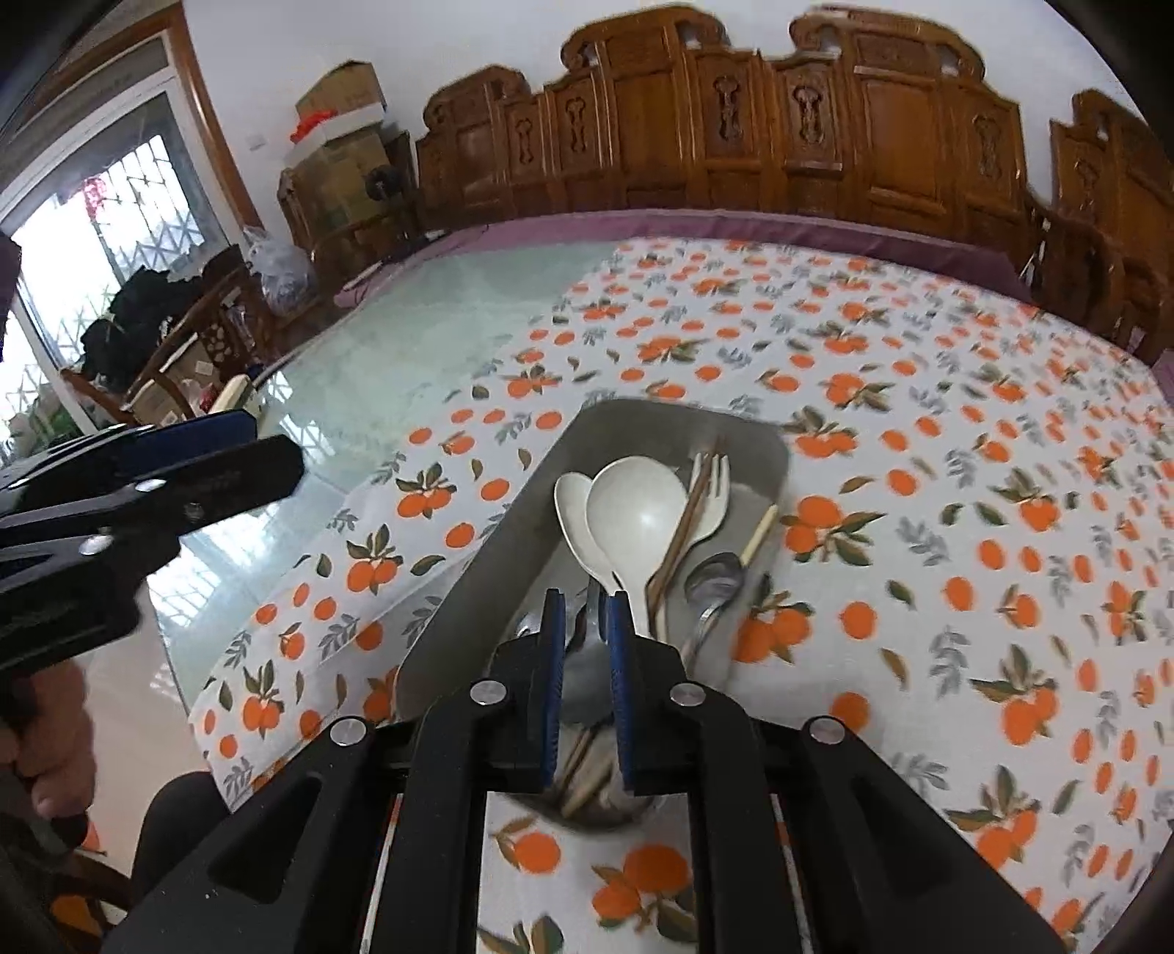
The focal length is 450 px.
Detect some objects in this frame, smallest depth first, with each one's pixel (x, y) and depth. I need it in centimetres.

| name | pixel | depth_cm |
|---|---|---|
| wooden chopstick | [657, 588] | 21.6 |
| metal spoon | [715, 582] | 22.5 |
| white plastic spoon | [635, 505] | 23.7 |
| gray rectangular tray | [527, 554] | 24.3 |
| white fork | [713, 508] | 24.4 |
| white plastic spoon | [571, 489] | 24.9 |
| cardboard box | [328, 186] | 129.9 |
| clear plastic bag | [285, 270] | 136.4 |
| carved wooden chair | [341, 255] | 140.0 |

